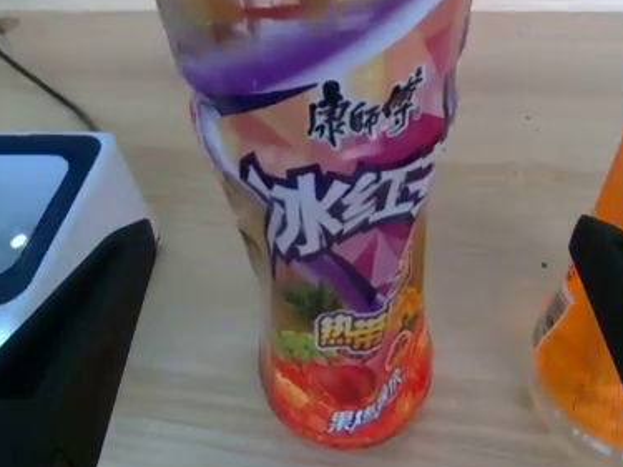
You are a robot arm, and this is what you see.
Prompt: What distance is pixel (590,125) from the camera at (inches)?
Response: 12.5 inches

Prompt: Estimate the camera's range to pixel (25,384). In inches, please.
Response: 3.2 inches

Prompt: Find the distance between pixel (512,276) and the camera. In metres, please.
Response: 0.240 metres

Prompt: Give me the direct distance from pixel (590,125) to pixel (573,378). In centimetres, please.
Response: 20.4 centimetres

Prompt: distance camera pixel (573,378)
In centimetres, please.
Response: 16.7 centimetres

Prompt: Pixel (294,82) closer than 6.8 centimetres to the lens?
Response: no

